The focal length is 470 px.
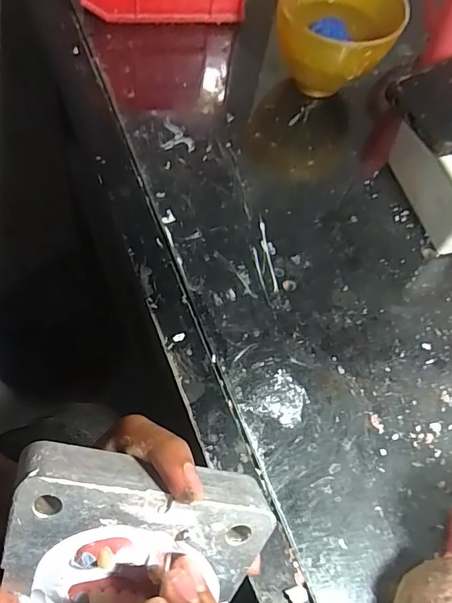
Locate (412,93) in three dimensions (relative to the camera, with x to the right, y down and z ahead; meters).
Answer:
(0.133, -0.138, 0.455)

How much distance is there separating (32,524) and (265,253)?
1.062ft

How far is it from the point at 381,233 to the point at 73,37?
358mm

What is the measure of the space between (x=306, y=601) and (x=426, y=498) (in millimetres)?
116

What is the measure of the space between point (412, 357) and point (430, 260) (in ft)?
0.33

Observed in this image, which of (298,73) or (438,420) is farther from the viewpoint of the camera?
(298,73)

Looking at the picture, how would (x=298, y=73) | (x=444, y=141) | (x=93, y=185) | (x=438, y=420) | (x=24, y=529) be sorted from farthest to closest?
1. (x=93, y=185)
2. (x=298, y=73)
3. (x=444, y=141)
4. (x=438, y=420)
5. (x=24, y=529)

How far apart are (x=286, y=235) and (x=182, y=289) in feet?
0.35

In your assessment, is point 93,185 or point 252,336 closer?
point 252,336

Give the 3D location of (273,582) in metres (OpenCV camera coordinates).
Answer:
(0.034, 0.188, 0.279)

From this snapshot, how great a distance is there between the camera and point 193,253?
0.43m

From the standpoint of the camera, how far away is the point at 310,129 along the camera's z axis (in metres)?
0.53

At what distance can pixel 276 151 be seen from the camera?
0.51 m

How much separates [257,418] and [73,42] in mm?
427

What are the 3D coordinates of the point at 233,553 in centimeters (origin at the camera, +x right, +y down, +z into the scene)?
(0.4, 11.2, 18.6)

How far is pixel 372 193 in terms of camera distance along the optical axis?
0.50 meters

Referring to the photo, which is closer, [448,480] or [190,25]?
[448,480]

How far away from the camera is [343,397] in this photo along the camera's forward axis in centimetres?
37.1

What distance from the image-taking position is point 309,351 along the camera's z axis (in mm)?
389

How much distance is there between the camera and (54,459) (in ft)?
0.53

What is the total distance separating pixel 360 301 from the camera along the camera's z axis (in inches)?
16.68

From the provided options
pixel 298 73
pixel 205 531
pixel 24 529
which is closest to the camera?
pixel 24 529

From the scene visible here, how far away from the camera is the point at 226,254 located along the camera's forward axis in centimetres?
43.1
